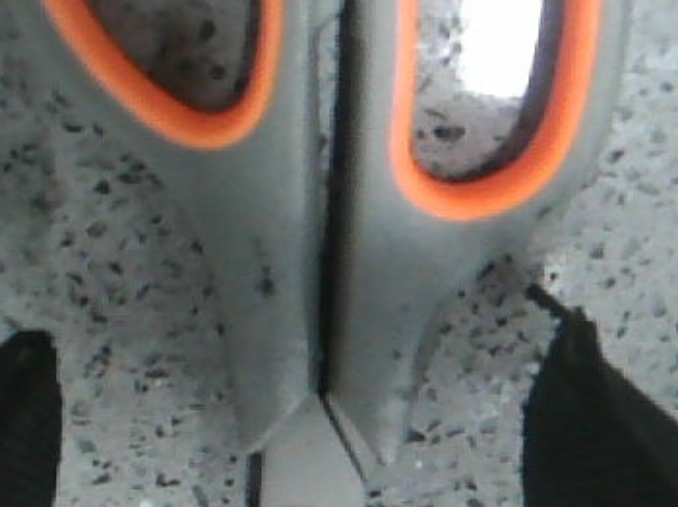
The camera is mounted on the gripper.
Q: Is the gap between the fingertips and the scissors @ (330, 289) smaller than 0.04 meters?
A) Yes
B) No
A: A
